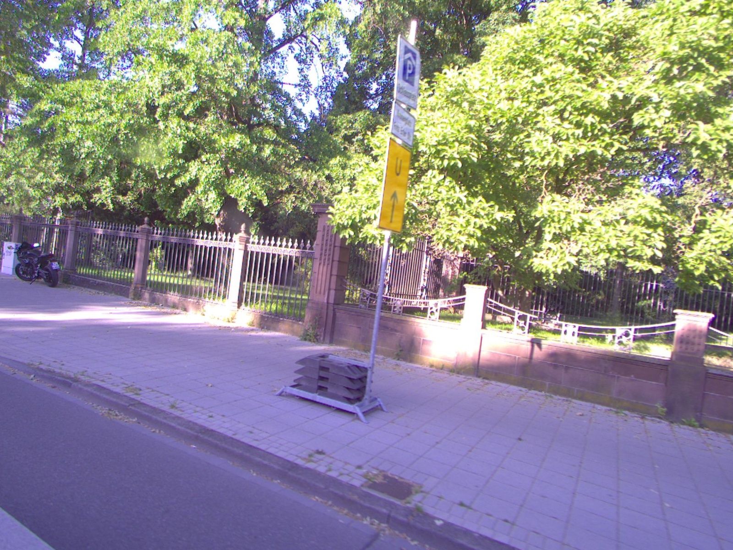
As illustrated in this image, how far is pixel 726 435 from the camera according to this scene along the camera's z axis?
6049mm

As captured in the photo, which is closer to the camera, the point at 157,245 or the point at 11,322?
the point at 11,322

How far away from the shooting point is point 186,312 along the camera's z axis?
11.1 m

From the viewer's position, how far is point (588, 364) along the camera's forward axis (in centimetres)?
690

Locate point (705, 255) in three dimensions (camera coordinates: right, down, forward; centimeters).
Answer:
(599, -32, 829)

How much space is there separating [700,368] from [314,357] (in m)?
5.56

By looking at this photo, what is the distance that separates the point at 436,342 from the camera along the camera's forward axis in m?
8.01

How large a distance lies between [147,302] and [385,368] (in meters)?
7.76

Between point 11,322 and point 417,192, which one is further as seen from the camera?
point 11,322

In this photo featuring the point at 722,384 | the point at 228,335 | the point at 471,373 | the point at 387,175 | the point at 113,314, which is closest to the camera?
the point at 387,175

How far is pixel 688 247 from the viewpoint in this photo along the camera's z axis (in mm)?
8546

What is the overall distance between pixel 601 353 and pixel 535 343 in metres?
0.91

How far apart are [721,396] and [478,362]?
318 cm

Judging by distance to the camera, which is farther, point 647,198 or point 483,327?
point 483,327

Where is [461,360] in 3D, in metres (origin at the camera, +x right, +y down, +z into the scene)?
(1.60, 1.39, 7.74)

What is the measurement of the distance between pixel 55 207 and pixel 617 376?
904 inches

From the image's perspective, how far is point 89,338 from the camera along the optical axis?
295 inches

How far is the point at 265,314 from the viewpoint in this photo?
396 inches

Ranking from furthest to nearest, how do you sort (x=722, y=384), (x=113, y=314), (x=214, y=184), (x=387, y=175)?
(x=214, y=184) → (x=113, y=314) → (x=722, y=384) → (x=387, y=175)

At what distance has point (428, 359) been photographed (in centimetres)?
808

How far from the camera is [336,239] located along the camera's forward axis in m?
9.12

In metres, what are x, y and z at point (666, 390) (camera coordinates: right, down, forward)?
(4.15, 1.54, 6.42)

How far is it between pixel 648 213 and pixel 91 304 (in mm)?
11536
